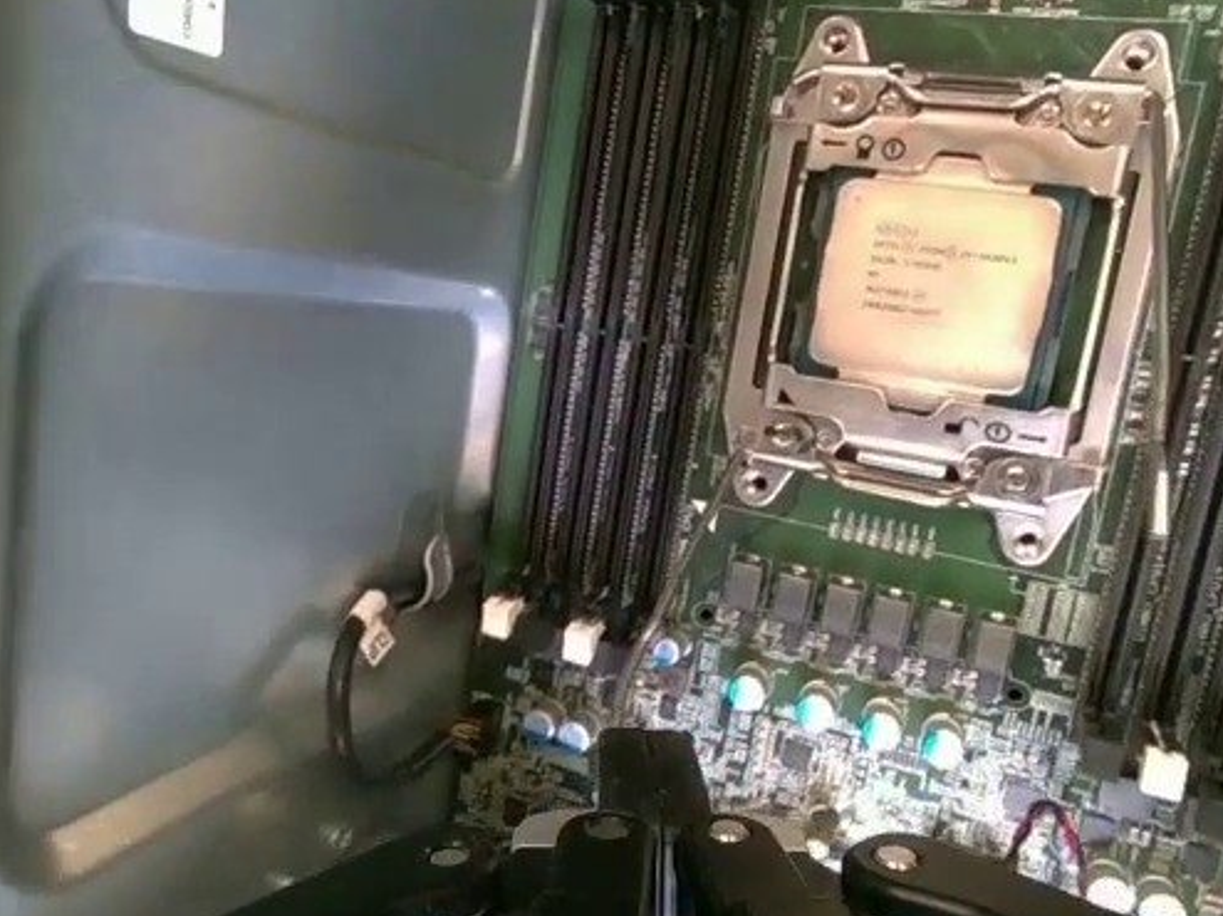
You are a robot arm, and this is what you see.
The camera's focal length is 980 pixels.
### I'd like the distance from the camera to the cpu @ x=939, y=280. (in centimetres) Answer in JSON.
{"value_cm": 19.0}

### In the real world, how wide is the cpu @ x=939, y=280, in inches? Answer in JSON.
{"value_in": 1.7}

